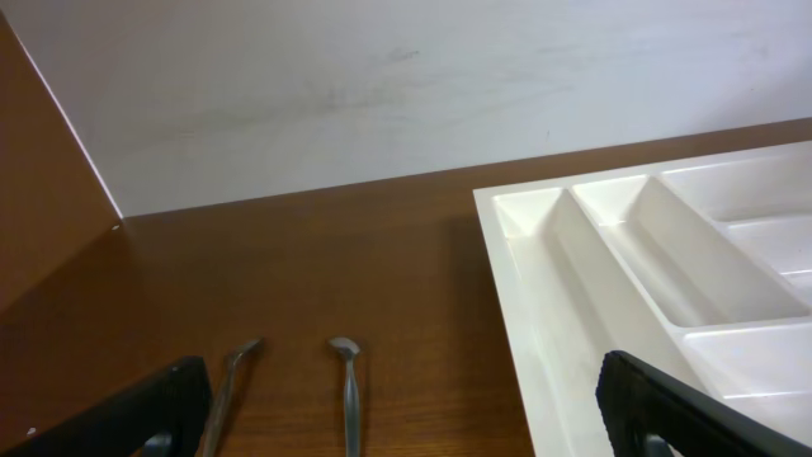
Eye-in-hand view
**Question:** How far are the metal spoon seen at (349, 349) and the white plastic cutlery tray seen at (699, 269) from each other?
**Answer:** 285 mm

